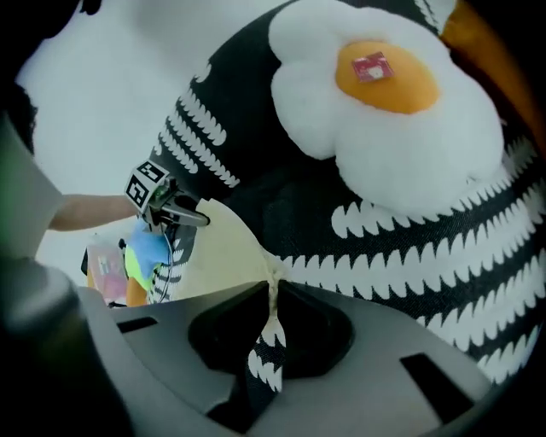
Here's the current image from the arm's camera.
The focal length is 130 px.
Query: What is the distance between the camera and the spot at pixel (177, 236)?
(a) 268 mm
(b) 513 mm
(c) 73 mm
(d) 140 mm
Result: (b)
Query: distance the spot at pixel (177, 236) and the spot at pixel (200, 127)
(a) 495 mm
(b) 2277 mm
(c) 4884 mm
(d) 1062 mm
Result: (a)
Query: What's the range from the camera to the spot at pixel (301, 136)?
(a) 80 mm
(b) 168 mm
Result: (b)
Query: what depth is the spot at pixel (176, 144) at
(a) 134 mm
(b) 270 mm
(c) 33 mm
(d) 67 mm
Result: (b)
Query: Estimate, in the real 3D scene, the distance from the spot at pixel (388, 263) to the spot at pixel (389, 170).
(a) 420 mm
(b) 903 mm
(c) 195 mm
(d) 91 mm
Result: (d)
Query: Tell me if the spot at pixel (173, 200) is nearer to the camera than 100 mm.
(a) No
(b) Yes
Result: (a)
